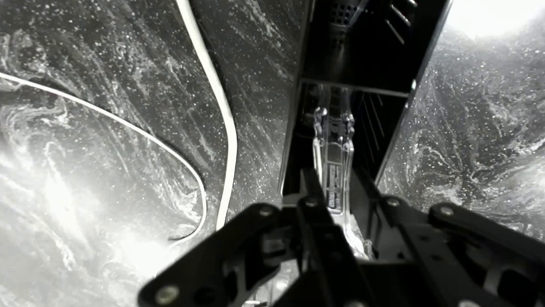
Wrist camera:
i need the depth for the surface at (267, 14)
From where the picture was taken, the surface at (267, 14) is about 25.9 cm away.
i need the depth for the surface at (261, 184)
From where the picture was taken, the surface at (261, 184) is about 37.0 cm away.
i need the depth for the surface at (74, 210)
From where the picture was taken, the surface at (74, 210) is about 43.3 cm away.
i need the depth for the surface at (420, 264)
From where the picture was taken, the surface at (420, 264) is about 8.5 cm away.
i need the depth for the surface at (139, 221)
From where the picture was taken, the surface at (139, 221) is about 43.1 cm away.
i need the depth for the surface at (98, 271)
From where the picture was taken, the surface at (98, 271) is about 51.7 cm away.
